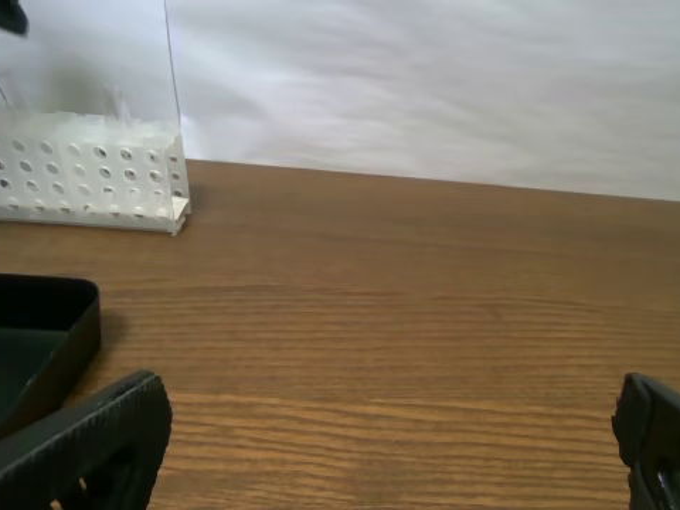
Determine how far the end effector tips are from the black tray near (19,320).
Around 0.344 m, I'd say.

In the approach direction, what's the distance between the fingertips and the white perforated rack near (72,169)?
Approx. 0.302 m.

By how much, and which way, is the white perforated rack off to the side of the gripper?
Maybe 0.307 m to the left.

